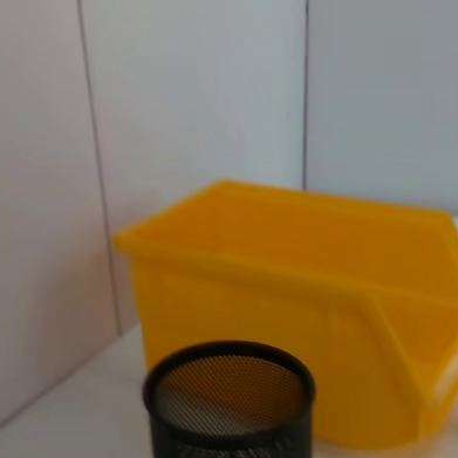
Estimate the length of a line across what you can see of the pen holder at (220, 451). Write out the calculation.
Physical size: about 7.5 cm
Edges: (152, 451), (310, 451)
Apparent size = 310 - 152 = 158 px
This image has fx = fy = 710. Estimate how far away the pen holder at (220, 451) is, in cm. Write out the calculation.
Depth = focal length * physical size / apparent size = 710 * 7.5 / 158 = 33.7 cm
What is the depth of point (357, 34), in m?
0.813
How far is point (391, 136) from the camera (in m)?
0.839
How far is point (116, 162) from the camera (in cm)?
56.0
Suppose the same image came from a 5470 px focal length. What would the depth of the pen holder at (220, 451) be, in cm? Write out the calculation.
Depth = focal length * physical size / apparent size = 5470 * 7.5 / 158 = 259.7 cm
